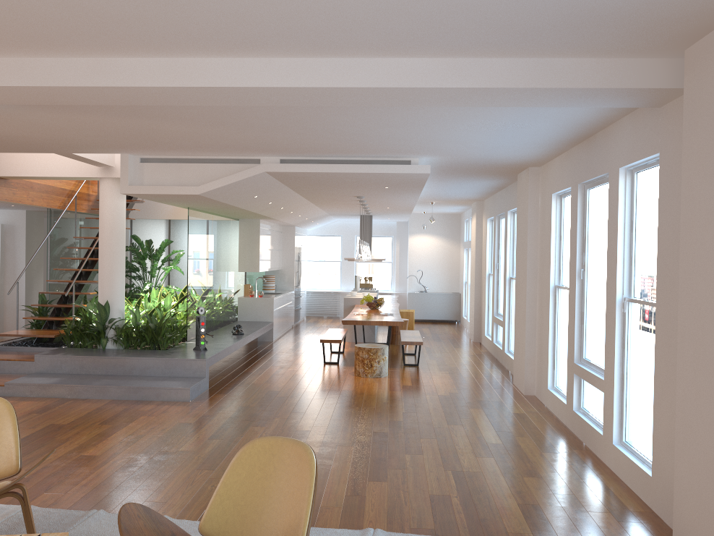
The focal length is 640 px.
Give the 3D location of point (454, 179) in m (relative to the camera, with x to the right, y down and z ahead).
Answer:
(1.34, -1.23, 8.85)

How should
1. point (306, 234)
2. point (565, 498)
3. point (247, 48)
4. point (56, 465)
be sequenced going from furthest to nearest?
1. point (306, 234)
2. point (56, 465)
3. point (565, 498)
4. point (247, 48)

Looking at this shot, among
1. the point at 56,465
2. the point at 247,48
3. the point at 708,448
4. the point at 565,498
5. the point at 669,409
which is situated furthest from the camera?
the point at 56,465

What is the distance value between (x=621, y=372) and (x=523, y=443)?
1173 millimetres

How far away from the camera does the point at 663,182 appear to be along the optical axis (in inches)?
162

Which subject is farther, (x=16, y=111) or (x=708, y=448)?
(x=16, y=111)

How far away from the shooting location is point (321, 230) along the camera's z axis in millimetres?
16946

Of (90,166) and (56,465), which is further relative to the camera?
(90,166)

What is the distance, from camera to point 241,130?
562cm

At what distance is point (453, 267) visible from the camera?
16239 mm

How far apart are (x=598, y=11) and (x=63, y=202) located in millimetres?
9122

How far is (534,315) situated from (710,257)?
4438 mm

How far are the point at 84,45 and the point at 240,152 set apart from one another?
10.7 ft

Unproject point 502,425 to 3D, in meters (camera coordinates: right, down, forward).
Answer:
(1.41, 1.53, 6.23)

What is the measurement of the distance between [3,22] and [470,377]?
22.8 feet

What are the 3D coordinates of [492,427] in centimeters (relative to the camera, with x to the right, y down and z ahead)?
(130, 153, 617)

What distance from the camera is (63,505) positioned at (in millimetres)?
4106

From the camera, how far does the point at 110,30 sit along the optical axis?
340 centimetres

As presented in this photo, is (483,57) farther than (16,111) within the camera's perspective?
No

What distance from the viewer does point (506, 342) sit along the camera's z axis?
967 cm

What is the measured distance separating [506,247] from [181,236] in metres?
6.46

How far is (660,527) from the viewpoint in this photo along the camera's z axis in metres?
3.92

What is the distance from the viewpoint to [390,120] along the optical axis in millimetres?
5094
